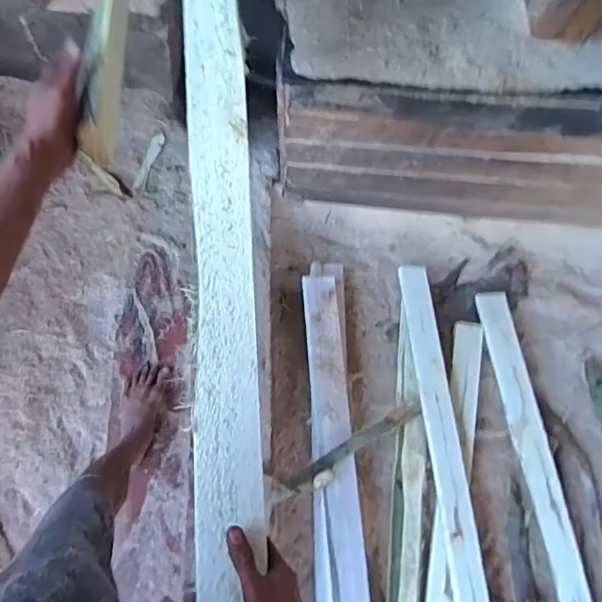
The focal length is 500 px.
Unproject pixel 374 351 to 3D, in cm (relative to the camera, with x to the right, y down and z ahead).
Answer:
(20.4, 13.7, 160.6)

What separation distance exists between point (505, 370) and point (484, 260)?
32.5 centimetres

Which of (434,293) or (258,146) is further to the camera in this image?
(434,293)

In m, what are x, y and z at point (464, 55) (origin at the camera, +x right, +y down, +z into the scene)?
(0.282, -0.436, 0.888)

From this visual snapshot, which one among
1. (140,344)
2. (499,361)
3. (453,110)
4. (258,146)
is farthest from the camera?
(499,361)

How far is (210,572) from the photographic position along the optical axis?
0.543 metres

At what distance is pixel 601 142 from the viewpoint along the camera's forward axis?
111.9 centimetres

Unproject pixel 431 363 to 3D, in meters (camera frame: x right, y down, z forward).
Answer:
(0.346, 0.159, 1.522)

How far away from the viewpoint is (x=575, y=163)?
4.040ft

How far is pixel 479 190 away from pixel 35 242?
1184mm

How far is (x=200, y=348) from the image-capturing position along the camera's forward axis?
21.96 inches

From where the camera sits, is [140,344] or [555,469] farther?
[555,469]

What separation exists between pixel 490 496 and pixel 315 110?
116.1cm

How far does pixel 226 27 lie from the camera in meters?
0.590

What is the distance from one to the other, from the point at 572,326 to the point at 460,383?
1.326ft

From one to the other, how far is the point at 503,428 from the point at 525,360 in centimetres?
21.1

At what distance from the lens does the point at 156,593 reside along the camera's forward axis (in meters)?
1.234

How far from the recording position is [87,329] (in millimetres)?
1277

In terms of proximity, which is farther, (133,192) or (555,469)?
(555,469)

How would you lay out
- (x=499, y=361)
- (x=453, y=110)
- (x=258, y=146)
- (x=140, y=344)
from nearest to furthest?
(x=453, y=110), (x=140, y=344), (x=258, y=146), (x=499, y=361)

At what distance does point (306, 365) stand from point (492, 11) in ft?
3.223

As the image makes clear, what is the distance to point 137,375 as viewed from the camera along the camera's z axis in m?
1.279

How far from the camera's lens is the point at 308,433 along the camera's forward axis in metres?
1.473
